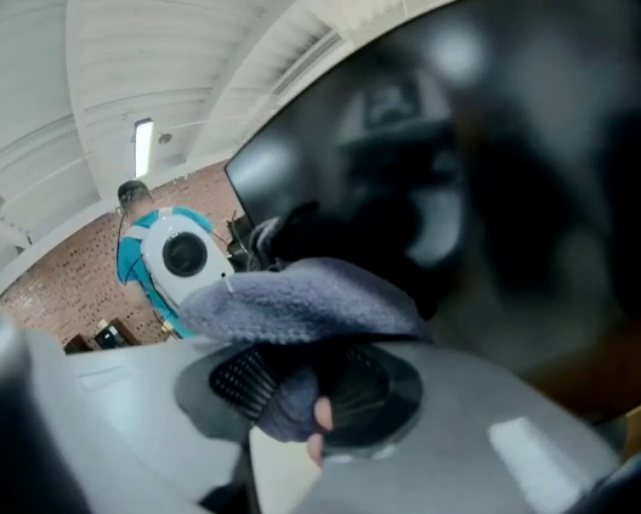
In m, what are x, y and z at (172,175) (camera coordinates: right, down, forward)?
(-2.769, -1.468, 2.564)

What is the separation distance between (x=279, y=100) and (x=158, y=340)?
447.5cm

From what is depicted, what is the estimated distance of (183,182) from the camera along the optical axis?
8.961 feet

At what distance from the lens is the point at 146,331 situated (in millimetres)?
2055

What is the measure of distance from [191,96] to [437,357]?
2998 millimetres

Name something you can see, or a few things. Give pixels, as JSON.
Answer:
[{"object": "cloth", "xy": [300, 301]}, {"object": "dark screen", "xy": [495, 148]}]

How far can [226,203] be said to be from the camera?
3385 mm

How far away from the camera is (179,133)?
6.599 feet

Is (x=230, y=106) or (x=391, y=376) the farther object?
(x=230, y=106)

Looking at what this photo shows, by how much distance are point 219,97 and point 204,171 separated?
71.54 inches

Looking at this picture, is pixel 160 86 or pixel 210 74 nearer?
pixel 160 86

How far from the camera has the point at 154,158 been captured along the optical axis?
6.960ft

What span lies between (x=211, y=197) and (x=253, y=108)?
198.1cm

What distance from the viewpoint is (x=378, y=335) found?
9.3 cm

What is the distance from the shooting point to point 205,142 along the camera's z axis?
9.100 feet

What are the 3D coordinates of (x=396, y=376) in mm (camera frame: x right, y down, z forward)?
(36, 56, 76)

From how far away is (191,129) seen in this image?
84.42 inches

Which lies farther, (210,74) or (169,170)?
(169,170)
